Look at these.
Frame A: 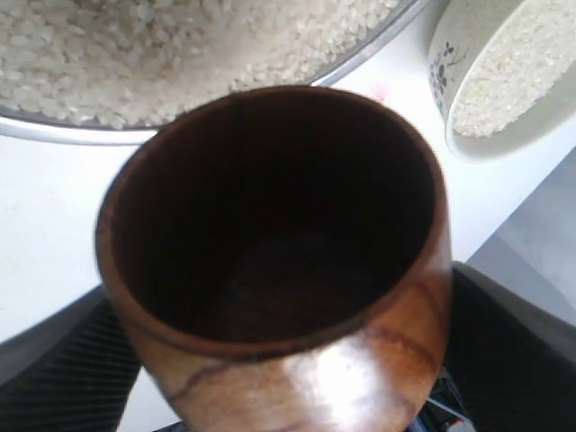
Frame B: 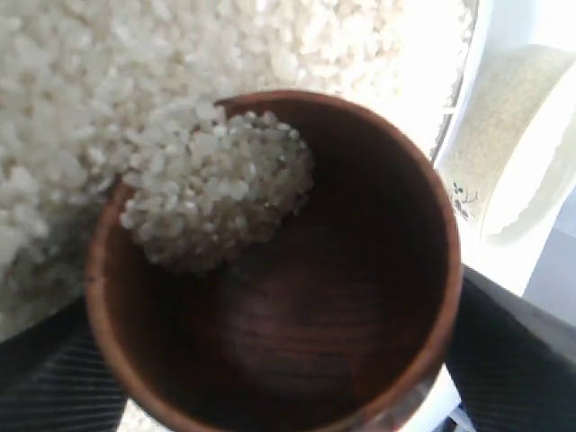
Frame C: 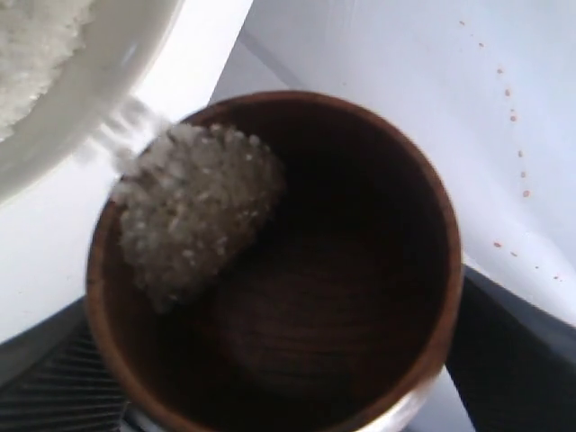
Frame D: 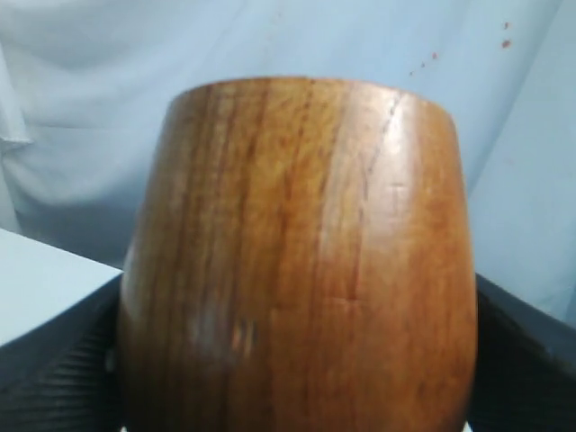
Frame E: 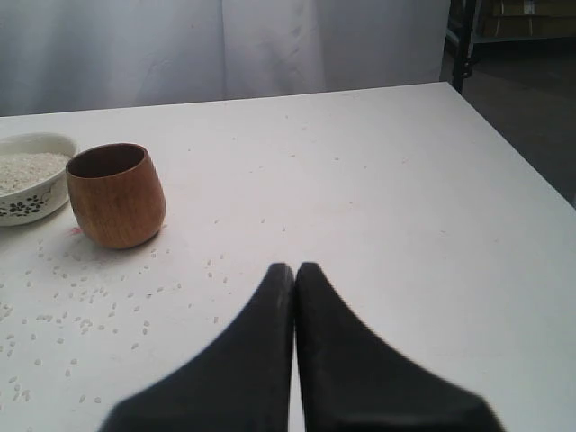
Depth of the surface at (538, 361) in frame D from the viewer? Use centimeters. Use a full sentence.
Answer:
The surface at (538, 361) in frame D has a depth from the camera of 7.4 centimetres.
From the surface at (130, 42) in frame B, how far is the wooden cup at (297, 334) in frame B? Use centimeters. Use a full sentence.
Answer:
The segment joining the surface at (130, 42) in frame B and the wooden cup at (297, 334) in frame B has a length of 8.1 centimetres.
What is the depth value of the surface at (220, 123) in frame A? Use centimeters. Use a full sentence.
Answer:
The distance between the lens and the surface at (220, 123) in frame A is 10.6 centimetres.
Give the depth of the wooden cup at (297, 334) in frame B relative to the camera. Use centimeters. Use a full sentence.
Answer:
From the look of it, the wooden cup at (297, 334) in frame B is 11.9 centimetres from the camera.
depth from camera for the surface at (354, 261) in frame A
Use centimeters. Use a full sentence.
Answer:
Relative to the camera, the surface at (354, 261) in frame A sits at a depth of 13.1 centimetres.
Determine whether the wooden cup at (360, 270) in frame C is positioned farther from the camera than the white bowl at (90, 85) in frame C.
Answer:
no
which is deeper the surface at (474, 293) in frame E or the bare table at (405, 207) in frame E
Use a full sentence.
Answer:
Given the surface at (474, 293) in frame E and the bare table at (405, 207) in frame E, the farther one from the lens is the bare table at (405, 207) in frame E.
